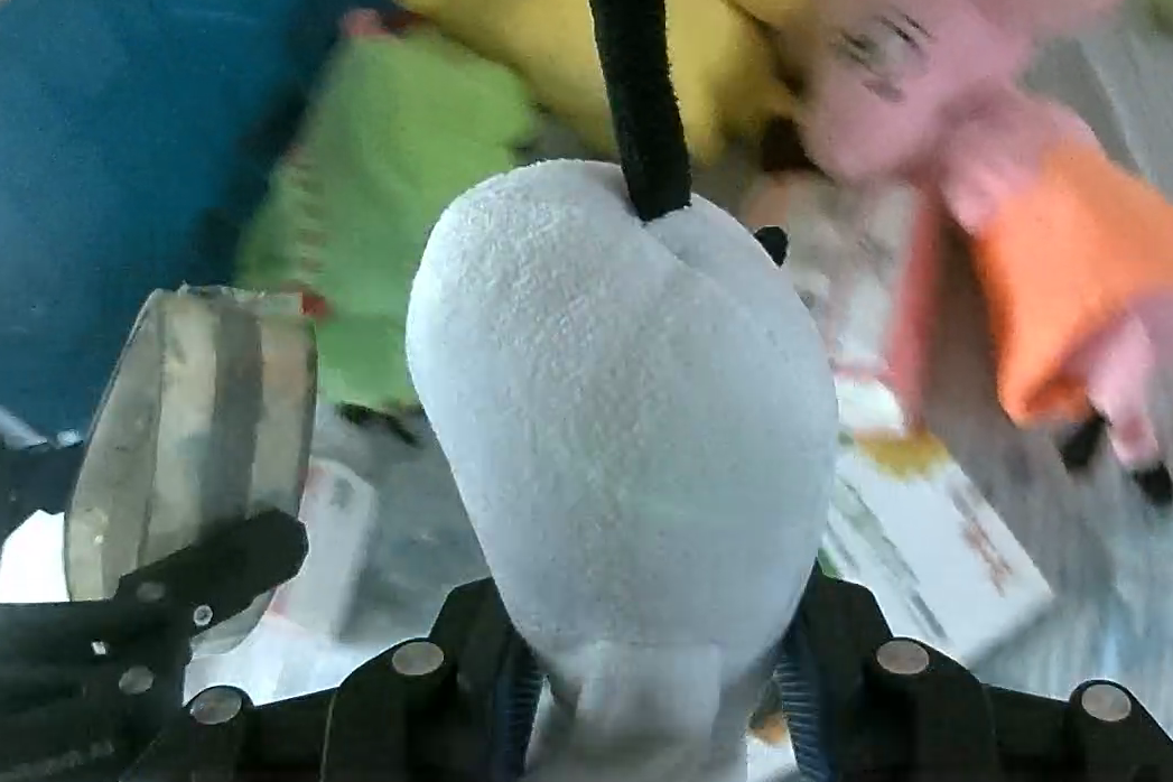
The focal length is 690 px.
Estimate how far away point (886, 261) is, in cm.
28.2
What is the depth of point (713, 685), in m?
0.086
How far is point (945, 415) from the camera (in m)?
0.283
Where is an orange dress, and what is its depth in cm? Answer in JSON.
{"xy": [1089, 275], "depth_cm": 23.1}
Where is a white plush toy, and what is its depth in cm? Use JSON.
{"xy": [620, 410], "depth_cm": 7.9}
